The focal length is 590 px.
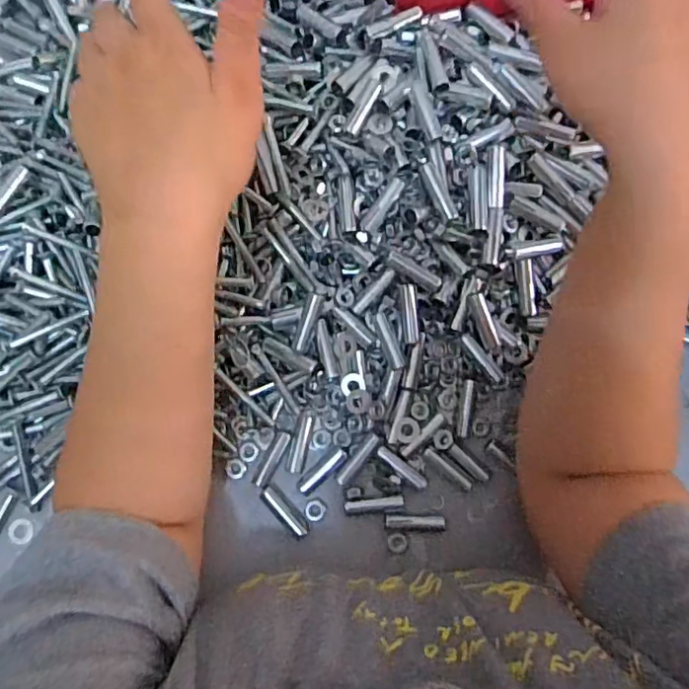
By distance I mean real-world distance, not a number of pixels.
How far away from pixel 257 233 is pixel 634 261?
0.229 metres

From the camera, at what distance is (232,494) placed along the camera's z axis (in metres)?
0.390

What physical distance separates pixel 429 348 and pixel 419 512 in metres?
0.109

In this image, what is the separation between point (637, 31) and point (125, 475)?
0.300 meters

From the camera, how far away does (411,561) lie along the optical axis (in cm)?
38.3

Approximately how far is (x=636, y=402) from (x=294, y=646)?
0.205 meters

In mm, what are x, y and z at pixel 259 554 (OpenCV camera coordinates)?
(-55, 136, 382)

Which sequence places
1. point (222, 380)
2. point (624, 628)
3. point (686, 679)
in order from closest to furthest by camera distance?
1. point (686, 679)
2. point (624, 628)
3. point (222, 380)

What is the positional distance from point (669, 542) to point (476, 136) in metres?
0.266

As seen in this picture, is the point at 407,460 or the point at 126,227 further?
the point at 407,460

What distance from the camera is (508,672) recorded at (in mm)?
259

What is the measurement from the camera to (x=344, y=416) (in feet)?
1.305

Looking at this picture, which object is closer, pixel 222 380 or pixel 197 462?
pixel 197 462

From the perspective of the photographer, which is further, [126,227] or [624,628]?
[624,628]

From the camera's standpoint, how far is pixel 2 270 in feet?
1.288

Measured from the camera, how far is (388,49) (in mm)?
393

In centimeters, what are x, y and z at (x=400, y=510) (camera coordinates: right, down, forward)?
(3.7, 11.0, 38.9)

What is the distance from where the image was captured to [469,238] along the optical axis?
0.394 meters

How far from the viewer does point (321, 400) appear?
0.400m

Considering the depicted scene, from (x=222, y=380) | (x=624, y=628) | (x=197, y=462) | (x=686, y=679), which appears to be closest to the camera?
(x=686, y=679)

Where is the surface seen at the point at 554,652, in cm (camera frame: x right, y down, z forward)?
(9.4, 13.8, 26.4)

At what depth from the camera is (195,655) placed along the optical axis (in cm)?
25.6

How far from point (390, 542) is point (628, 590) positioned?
0.150m
